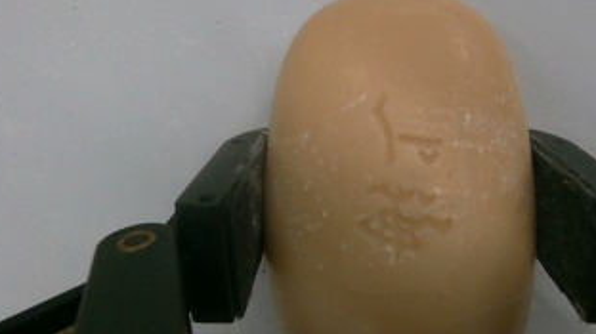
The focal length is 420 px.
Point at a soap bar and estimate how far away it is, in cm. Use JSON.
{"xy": [402, 203], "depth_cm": 7.3}
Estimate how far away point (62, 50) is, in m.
0.116
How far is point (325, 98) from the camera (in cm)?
8.0
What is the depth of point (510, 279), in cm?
7.7
